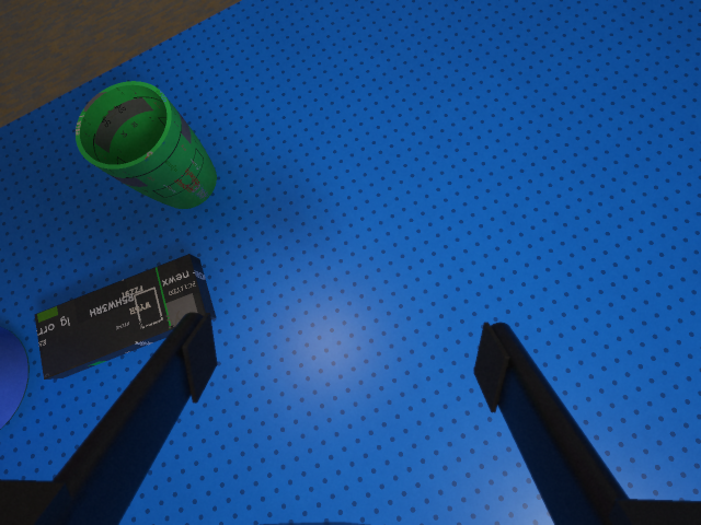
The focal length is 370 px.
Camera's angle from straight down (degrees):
15
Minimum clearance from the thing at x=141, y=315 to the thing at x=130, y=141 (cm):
3.6
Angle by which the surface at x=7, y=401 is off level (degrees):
90
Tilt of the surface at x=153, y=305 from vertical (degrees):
90
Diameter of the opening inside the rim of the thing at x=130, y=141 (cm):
4.9
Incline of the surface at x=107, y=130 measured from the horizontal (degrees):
89
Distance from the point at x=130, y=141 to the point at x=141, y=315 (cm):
11.1
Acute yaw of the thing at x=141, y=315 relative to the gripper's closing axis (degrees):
23
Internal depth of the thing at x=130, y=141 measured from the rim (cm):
6.4
